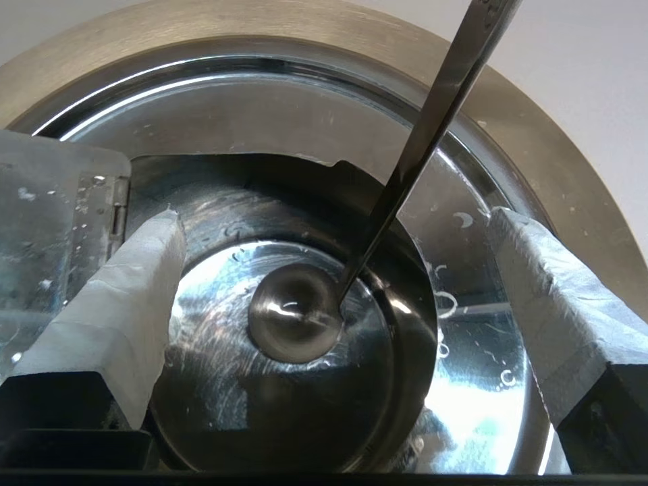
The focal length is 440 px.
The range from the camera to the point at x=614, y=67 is 21.6 centimeters.
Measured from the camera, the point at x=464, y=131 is 19.1 centimeters away.
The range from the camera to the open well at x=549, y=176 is 18.7 centimeters.
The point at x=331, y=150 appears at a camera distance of 18.4 centimeters.
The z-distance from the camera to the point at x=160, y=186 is 17.9 centimeters.
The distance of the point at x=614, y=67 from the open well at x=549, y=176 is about 7.7 centimeters.
